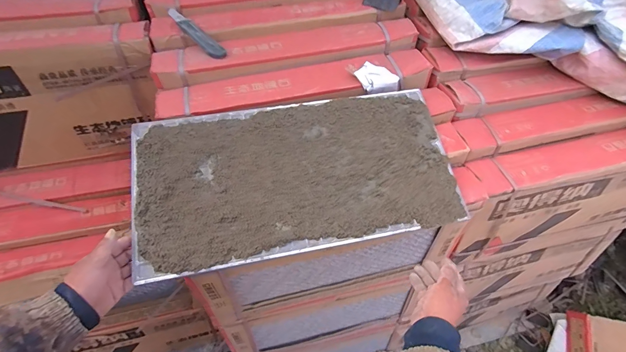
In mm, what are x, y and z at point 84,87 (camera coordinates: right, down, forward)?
(-503, -195, 701)

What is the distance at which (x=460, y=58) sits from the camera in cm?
75.6

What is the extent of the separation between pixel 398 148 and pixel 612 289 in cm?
146.4

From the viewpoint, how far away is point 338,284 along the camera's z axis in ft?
2.522

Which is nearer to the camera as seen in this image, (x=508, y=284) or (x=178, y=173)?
(x=178, y=173)

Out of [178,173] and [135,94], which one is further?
[135,94]

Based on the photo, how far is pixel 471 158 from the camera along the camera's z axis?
0.688 metres

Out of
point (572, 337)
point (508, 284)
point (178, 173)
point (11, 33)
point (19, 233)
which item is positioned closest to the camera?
point (178, 173)

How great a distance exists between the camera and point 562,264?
1.016m

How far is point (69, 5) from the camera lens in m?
0.692

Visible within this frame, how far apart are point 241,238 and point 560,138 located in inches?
27.74

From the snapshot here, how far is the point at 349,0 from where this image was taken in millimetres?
782

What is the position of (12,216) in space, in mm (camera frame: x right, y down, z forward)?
(-733, 99, 776)

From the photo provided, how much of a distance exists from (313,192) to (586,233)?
0.847 metres

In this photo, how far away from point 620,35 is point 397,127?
47.1 centimetres

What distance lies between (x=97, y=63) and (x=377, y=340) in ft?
3.771

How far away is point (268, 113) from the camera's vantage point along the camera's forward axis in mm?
632

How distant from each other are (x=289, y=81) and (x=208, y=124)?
208mm

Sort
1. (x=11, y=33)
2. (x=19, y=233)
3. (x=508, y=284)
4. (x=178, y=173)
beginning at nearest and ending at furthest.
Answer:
(x=178, y=173), (x=11, y=33), (x=19, y=233), (x=508, y=284)

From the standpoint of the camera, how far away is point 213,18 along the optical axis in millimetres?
727

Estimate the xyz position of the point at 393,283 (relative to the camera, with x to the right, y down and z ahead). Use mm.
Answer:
(214, 283, 842)

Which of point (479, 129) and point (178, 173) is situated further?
point (479, 129)

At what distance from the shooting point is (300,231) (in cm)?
55.1
